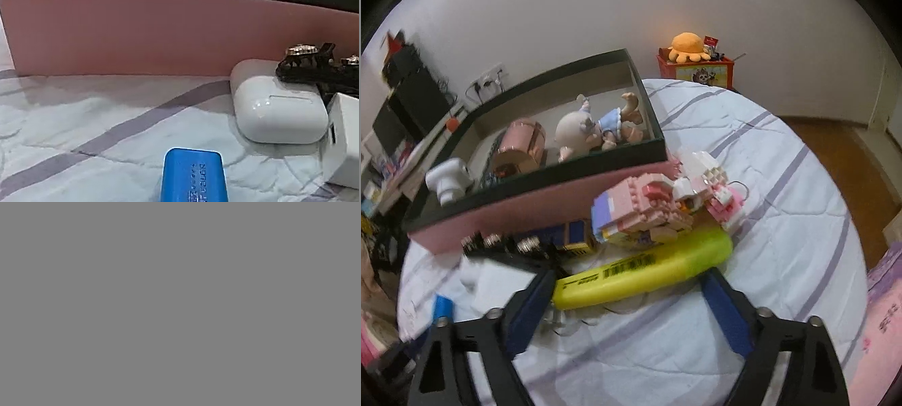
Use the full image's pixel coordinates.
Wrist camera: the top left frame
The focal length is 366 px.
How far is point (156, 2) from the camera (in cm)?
13.9
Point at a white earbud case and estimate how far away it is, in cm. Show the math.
Pixel: (278, 111)
Endpoints: (232, 102), (322, 102)
Apparent size = 322 - 232 = 90 px
True size ~ 4.0 cm
Depth = focal length * true size / apparent size = 366 * 4.0 / 90 = 16.3 cm
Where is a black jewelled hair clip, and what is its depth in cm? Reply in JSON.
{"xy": [349, 76], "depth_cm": 15.6}
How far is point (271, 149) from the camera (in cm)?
15.4
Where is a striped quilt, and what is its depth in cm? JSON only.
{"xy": [24, 165], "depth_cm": 13.1}
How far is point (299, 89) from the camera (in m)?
0.155
